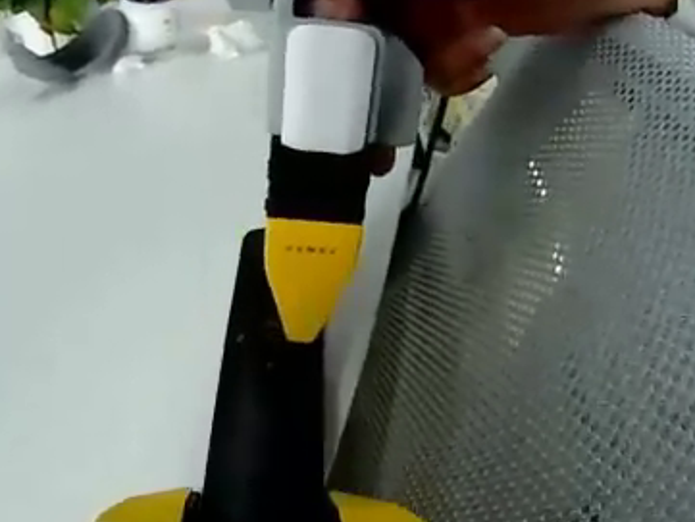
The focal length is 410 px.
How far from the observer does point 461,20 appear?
10.7cm

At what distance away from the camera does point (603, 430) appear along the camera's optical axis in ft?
0.280

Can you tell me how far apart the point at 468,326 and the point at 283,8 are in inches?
4.95

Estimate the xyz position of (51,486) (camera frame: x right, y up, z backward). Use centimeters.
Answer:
(-10.3, -8.1, -10.0)

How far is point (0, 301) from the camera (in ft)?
0.514

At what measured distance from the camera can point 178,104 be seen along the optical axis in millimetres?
341

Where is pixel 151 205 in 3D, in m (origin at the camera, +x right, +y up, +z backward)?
(-0.117, 0.035, -0.223)

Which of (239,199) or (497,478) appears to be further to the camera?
(239,199)

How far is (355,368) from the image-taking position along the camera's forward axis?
0.513ft

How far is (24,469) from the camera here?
0.333 ft

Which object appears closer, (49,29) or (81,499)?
(81,499)

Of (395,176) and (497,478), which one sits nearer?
(497,478)

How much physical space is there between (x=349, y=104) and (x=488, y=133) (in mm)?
121

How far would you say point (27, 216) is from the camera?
0.209 m

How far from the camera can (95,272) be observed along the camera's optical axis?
17.9cm

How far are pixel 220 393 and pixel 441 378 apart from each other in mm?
83

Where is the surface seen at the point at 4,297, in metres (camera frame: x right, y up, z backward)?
(-0.179, -0.017, -0.159)

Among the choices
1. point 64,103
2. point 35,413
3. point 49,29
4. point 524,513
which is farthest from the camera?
point 49,29

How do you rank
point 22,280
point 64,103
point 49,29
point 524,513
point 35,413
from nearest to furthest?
point 524,513 < point 35,413 < point 22,280 < point 64,103 < point 49,29

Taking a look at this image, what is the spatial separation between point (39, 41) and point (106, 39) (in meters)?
0.124

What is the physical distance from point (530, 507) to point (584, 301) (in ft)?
0.202

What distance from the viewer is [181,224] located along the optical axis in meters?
0.211

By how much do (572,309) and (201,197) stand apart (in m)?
0.204
